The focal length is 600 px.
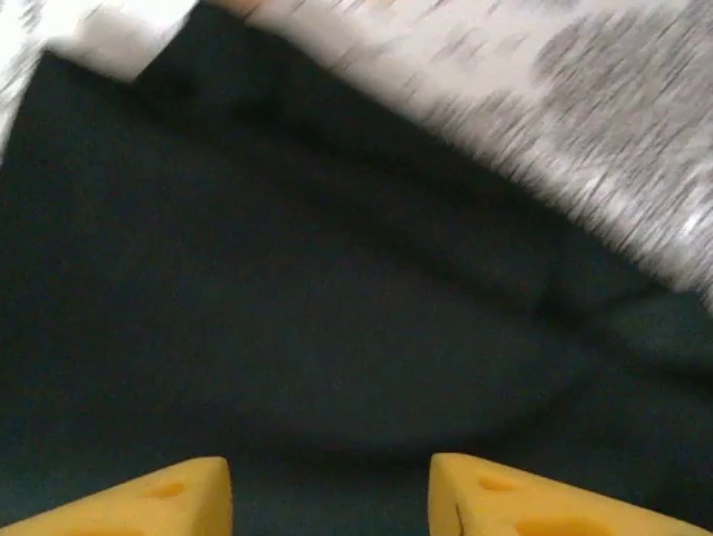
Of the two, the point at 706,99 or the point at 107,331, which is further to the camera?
the point at 107,331

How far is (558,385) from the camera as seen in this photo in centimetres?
16.2

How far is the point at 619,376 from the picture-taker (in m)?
0.159

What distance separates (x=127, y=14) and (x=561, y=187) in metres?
0.152

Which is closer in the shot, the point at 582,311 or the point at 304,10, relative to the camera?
the point at 582,311

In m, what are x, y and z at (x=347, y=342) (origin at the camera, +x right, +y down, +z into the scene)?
(-0.003, 0.022, 0.177)

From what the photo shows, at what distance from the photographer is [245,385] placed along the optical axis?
0.183m

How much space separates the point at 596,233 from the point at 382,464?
0.287ft

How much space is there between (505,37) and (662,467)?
12.1 cm

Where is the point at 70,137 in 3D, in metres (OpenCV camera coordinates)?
(-0.097, -0.044, 0.197)

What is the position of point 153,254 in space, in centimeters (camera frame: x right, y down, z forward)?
(-6.5, -0.4, 19.0)

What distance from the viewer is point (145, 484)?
79mm

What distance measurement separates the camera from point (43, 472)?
200mm

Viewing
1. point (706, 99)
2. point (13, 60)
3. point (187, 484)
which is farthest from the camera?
point (13, 60)

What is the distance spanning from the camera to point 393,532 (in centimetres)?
17.4

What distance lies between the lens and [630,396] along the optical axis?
0.159 m

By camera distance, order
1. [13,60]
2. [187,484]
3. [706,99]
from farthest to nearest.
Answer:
[13,60], [706,99], [187,484]

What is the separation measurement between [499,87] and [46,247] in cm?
15.5

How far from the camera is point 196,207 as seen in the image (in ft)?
0.613

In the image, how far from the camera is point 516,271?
0.546 ft

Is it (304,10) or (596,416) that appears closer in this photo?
(596,416)

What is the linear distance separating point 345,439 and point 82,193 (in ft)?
0.386

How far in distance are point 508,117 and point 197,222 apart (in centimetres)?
9.8
